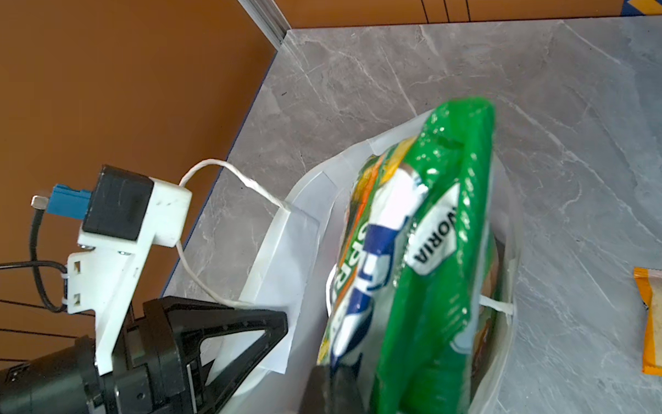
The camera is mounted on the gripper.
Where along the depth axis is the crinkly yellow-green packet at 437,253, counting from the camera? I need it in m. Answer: The estimated depth of the crinkly yellow-green packet at 437,253 from the camera is 0.086 m.
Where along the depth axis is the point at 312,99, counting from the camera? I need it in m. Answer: The estimated depth of the point at 312,99 from the camera is 0.674 m.
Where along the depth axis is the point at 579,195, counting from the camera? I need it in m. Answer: The estimated depth of the point at 579,195 from the camera is 0.427 m.
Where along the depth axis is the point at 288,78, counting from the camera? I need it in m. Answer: The estimated depth of the point at 288,78 from the camera is 0.724 m.
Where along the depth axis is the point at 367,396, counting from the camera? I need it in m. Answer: The estimated depth of the point at 367,396 from the camera is 0.089 m.
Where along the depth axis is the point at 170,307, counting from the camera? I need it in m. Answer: The estimated depth of the point at 170,307 from the camera is 0.229 m.
